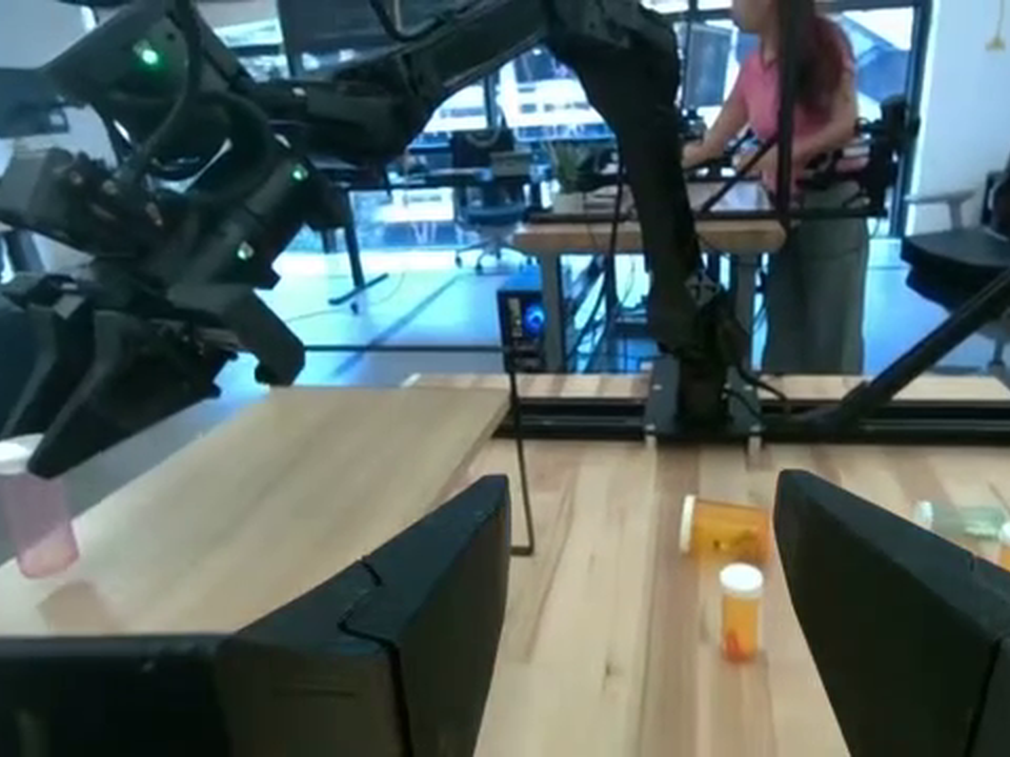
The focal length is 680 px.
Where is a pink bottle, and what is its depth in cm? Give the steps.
Position in the image: (36, 514)
Endpoints: (5, 516), (63, 492)
Size in the image = sqrt((63 - 5)**2 + (516 - 492)**2) = 63 px
Actual size ~ 2.9 cm
Distance from the camera = focal length * actual size / size in the image = 680 * 2.9 / 63 = 31.3 cm
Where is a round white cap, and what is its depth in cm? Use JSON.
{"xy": [743, 579], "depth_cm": 43.2}
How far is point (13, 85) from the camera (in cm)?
314.9
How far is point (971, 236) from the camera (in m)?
2.703
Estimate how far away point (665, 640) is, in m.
0.470
